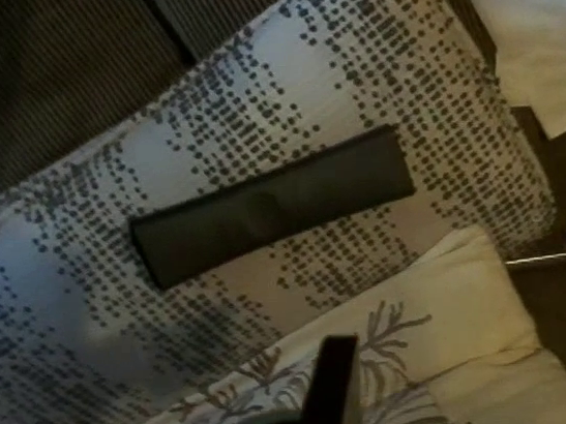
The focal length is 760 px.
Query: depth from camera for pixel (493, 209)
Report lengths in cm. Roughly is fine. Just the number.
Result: 57
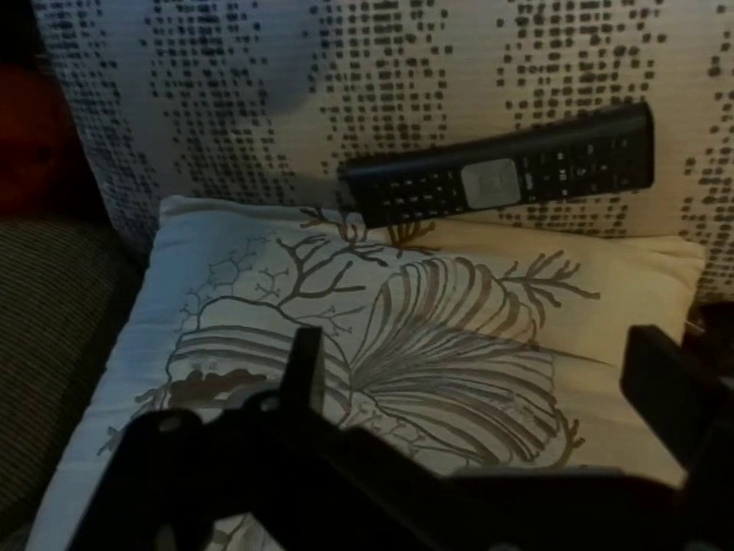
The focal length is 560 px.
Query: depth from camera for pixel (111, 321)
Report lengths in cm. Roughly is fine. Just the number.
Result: 51
